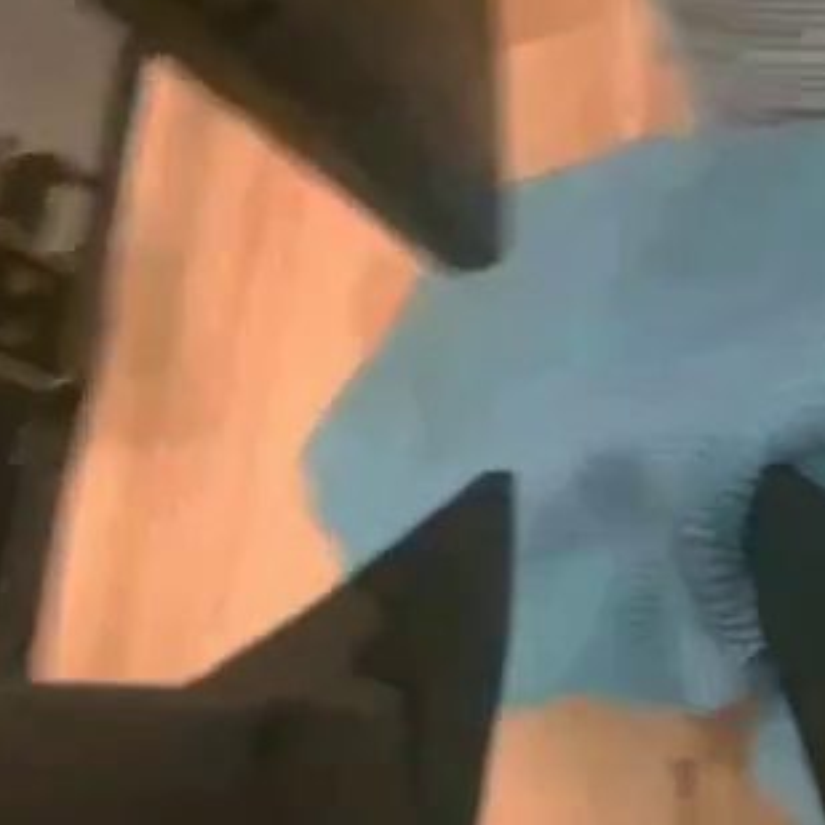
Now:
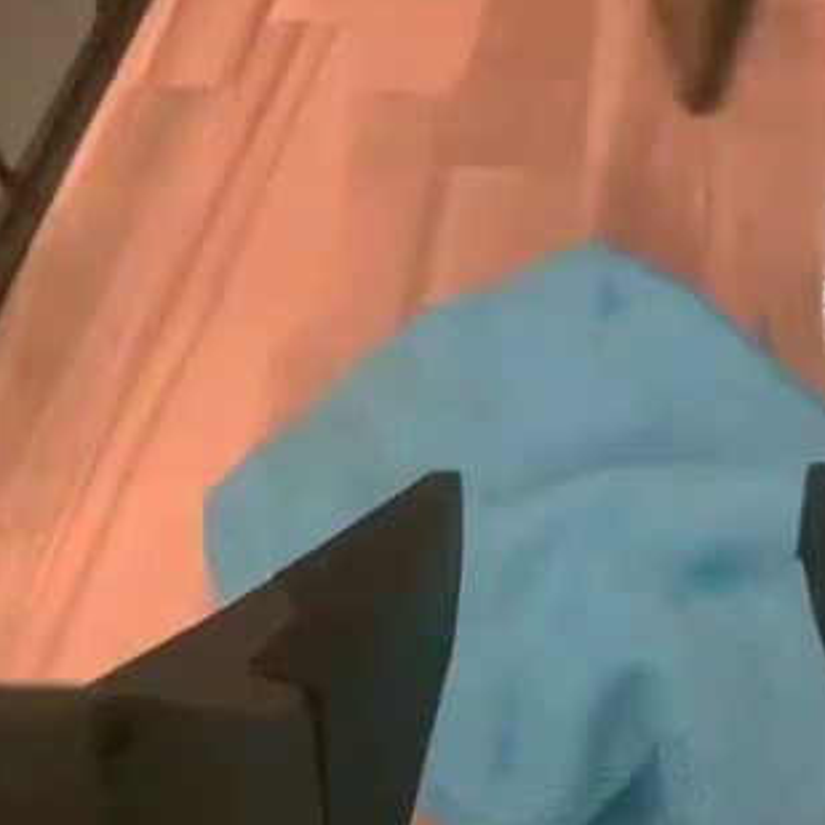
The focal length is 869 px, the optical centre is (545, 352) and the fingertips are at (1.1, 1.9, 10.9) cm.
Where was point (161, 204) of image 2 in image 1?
[219, 185]
